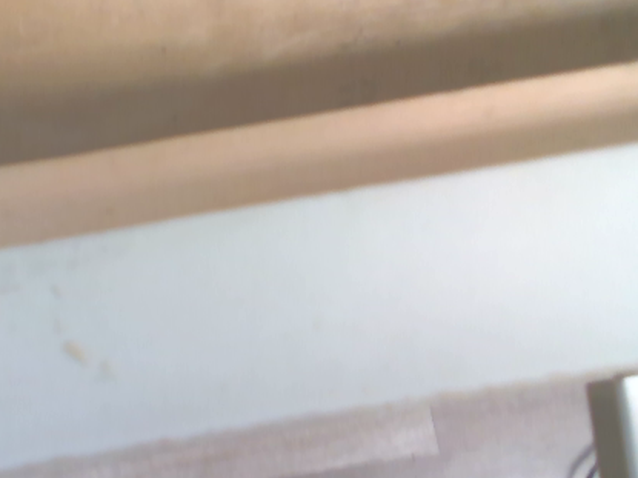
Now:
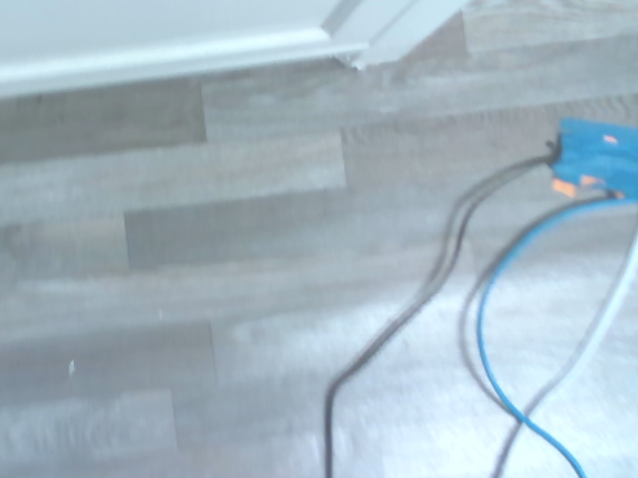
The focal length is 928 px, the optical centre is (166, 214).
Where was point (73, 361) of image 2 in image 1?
out of view
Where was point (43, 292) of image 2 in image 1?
out of view
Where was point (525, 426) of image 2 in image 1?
out of view
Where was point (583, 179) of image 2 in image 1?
out of view
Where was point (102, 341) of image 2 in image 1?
out of view
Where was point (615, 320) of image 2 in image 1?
out of view
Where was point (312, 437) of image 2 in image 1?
out of view
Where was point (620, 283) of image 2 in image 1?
out of view
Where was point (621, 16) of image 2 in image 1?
out of view
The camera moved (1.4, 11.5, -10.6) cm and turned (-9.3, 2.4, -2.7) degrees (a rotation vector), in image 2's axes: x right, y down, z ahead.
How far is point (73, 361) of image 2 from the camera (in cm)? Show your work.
Same point in image 1: out of view, so can't triangulate
Estimated depth ≈ 96.2 cm
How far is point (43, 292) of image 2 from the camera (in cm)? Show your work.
Same point in image 1: out of view, so can't triangulate
Estimated depth ≈ 96.4 cm
